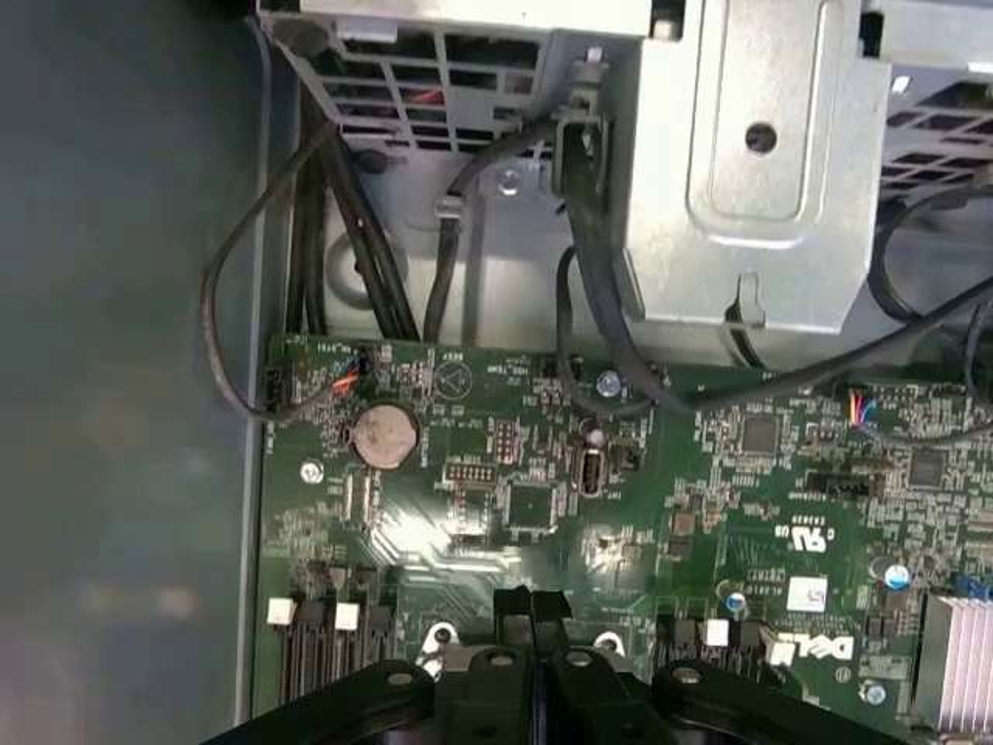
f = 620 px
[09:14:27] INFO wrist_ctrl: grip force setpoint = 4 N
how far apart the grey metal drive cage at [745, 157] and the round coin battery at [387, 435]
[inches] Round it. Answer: 5 in
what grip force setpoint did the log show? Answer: 4 N
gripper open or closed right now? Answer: Closed, or very nearly
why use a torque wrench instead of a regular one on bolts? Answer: It lets you tighten a bolt to a set torque so you don't over- or under-tighten it.
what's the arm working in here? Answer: Inside an open computer case
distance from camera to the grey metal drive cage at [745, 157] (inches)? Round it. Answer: 5 in
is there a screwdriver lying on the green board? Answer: No, there's no screwdriver on the board.
